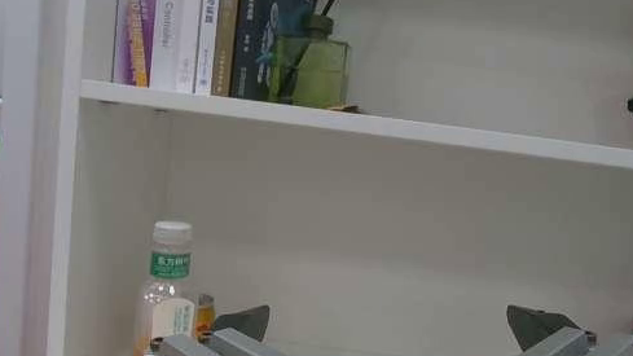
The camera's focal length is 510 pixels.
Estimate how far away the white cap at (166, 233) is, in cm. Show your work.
Physical span ≈ 3.7 cm
Opposite edges: (154, 233), (190, 233)
Span in pixels = 190 - 154 = 36 px
Distance from the camera = focal length * physical span / span in pixels = 510 * 3.7 / 36 = 52.4 cm
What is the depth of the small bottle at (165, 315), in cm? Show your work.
Physical span ≈ 6.0 cm
Opposite edges: (136, 313), (193, 318)
Span in pixels = sqrt((193 - 136)^2 + (318 - 313)^2) = 57 px
Distance from the camera = focal length * physical span / span in pixels = 510 * 6.0 / 57 = 53.7 cm
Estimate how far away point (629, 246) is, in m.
0.76
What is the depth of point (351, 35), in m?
0.74
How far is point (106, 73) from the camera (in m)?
0.56
